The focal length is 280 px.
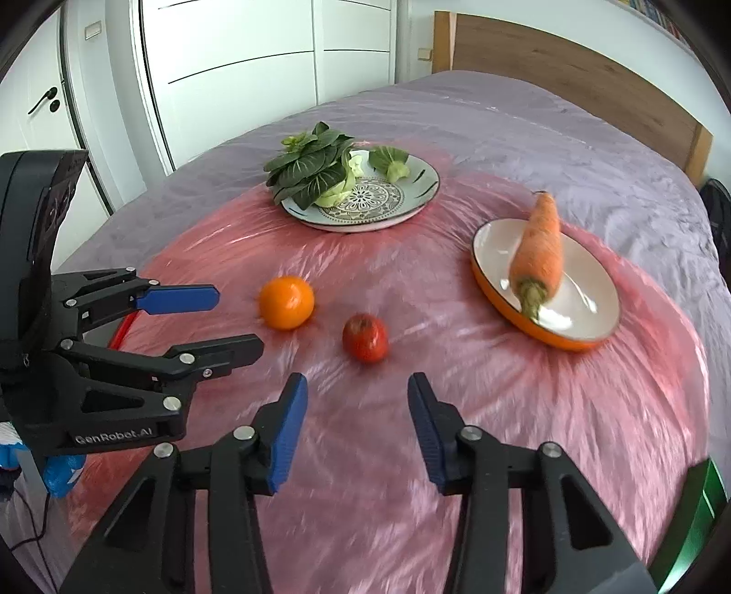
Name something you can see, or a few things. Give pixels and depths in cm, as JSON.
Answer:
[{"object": "small dark-red round fruit", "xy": [365, 338], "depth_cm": 17.4}]

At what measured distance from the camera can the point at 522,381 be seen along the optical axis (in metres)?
0.163

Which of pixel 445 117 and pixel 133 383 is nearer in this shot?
pixel 133 383

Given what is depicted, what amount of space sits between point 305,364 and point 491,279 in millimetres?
162

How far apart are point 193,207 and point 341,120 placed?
0.364 metres

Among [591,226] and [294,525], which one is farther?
[591,226]

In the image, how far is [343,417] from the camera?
16.1 centimetres

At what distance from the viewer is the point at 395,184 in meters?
0.348

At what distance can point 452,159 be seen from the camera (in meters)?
0.359

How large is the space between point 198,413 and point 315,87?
1288 millimetres

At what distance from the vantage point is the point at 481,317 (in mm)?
209

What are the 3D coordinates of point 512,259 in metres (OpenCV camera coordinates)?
(0.135, -0.041, 0.216)

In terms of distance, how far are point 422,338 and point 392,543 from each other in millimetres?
137

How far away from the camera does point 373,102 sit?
24.74 inches

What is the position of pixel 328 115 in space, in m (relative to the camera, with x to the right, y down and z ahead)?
(-0.065, -0.434, 0.534)

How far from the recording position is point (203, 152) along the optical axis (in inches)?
29.54

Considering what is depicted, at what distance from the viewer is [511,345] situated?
0.619 ft

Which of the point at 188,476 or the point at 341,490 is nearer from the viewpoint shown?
the point at 188,476
